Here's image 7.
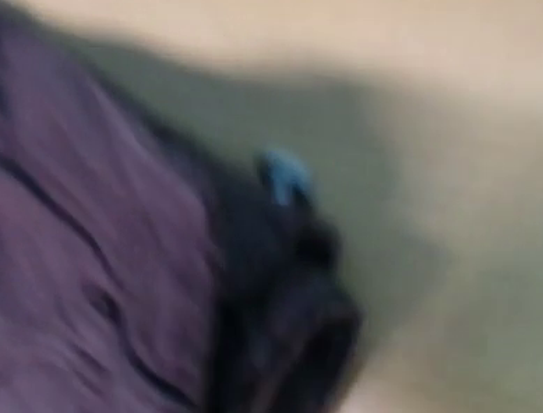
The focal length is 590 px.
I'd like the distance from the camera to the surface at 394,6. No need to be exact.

147 mm

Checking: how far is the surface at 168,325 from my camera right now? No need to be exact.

140 mm

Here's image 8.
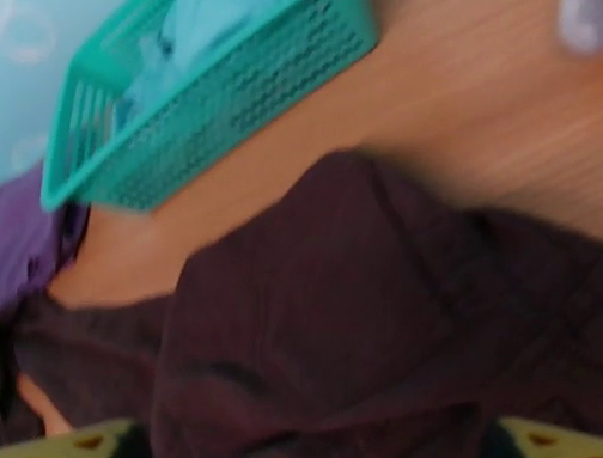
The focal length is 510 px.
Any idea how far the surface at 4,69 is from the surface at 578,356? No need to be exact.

784 mm

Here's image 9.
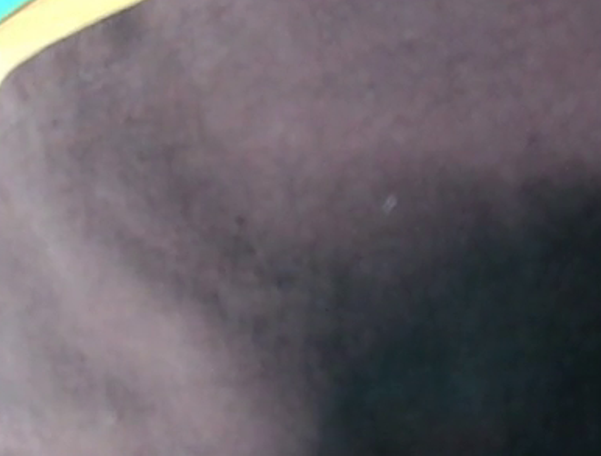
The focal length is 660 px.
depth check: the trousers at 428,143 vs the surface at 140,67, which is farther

The surface at 140,67

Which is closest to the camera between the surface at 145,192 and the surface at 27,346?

The surface at 145,192

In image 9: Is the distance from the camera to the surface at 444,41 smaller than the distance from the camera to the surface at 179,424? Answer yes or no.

Yes

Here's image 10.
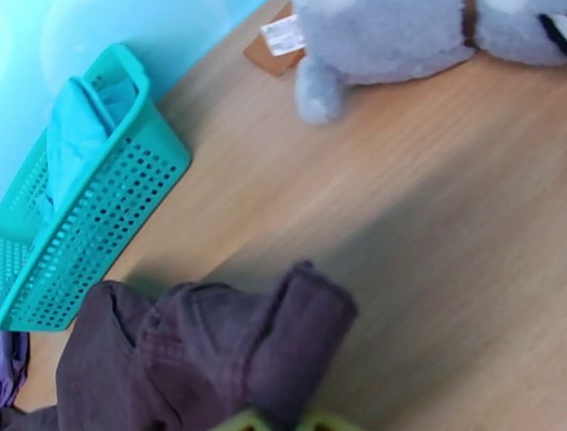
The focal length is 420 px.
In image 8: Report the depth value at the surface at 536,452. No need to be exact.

74 mm

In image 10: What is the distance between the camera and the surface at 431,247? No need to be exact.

248 mm

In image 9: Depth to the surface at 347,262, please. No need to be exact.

114 mm

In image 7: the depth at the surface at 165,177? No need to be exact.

149 mm

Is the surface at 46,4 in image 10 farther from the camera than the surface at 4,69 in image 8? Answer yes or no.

No

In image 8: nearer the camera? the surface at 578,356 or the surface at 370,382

The surface at 578,356

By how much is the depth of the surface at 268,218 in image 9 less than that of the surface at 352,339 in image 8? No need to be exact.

139 mm

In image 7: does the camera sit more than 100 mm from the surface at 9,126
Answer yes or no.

Yes

